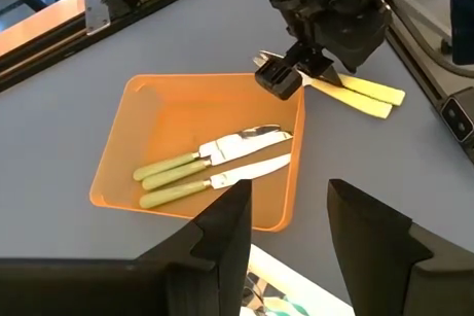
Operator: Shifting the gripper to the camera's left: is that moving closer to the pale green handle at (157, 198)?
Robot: yes
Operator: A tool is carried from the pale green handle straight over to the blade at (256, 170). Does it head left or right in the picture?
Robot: right
